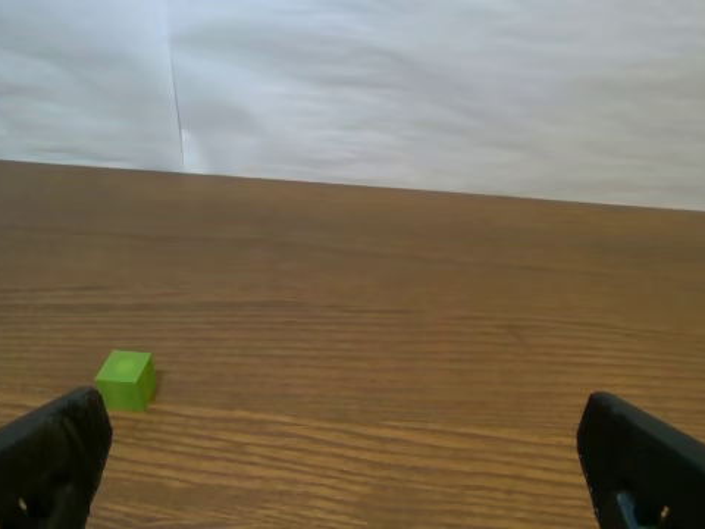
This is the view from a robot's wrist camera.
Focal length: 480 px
So how far is the spot at pixel (522, 74) from the plain white backdrop at (461, 88), in inches? Return JSON.
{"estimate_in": 2.7}
So how far is the spot at pixel (157, 406) from the spot at pixel (335, 450), in inches? Return JSON.
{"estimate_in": 4.8}
So how far is the spot at pixel (616, 105) from the spot at pixel (594, 344), in inches? Return JSON.
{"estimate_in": 13.0}
